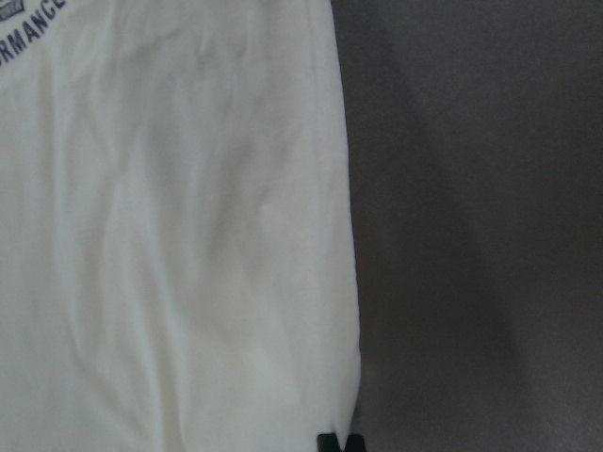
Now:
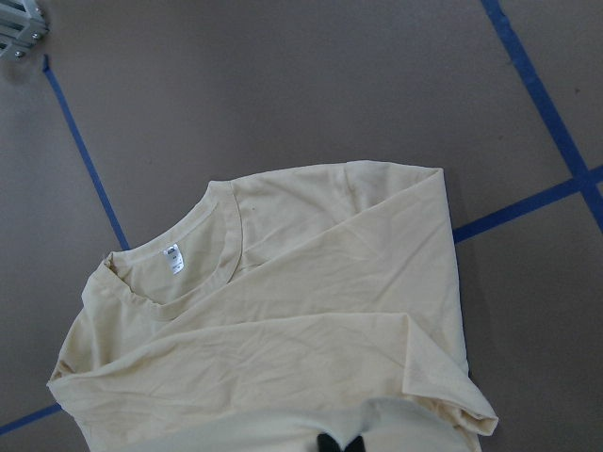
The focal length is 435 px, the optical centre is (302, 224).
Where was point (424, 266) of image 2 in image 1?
out of view
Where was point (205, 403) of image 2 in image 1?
out of view
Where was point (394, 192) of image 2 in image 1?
out of view
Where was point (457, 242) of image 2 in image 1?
out of view
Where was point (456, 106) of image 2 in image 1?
out of view
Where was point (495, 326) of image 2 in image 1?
out of view
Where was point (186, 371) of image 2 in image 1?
out of view
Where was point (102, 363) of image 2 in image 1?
out of view
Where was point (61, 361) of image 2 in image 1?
out of view
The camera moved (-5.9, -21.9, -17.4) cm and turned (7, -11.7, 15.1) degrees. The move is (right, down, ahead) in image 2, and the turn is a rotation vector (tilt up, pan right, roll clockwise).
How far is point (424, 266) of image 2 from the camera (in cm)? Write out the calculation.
In image 1: out of view, so can't triangulate
Estimated depth ≈ 33.5 cm
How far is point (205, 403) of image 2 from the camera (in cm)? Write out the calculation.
In image 1: out of view, so can't triangulate
Estimated depth ≈ 43.1 cm
